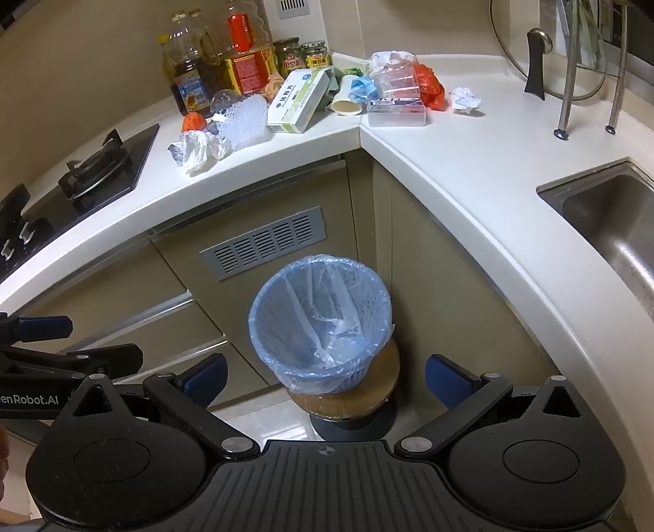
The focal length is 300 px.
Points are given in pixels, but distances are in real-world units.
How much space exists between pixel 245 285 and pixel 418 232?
34.5cm

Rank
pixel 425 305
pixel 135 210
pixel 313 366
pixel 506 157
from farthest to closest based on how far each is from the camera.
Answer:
pixel 313 366
pixel 425 305
pixel 135 210
pixel 506 157

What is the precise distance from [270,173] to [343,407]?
1.530ft

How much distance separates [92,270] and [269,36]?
674mm

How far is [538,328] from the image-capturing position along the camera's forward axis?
0.668 ft

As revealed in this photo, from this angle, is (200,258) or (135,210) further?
(200,258)

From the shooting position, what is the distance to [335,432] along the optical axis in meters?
0.88

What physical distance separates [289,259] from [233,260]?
0.11 metres

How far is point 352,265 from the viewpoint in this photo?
561mm

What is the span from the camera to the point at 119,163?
526mm

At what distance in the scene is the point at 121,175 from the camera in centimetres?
48.8

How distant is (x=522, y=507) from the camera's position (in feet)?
0.11

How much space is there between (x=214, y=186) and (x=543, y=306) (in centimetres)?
41.9

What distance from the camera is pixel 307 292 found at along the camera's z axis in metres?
0.62

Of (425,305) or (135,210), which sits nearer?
(135,210)

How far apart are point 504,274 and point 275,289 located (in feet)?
1.38

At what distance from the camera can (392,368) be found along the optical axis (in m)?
0.65

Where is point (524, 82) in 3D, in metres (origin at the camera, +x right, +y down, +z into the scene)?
(0.530, -0.533, 0.550)

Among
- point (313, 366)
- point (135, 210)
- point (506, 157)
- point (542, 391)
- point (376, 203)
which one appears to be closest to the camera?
point (542, 391)

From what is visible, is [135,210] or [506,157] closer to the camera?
[506,157]

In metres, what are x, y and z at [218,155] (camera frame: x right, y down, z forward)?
(-0.159, -0.191, 0.410)

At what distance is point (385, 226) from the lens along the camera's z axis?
0.55 meters

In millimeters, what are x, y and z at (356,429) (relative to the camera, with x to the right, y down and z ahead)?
(97, 452, 873)
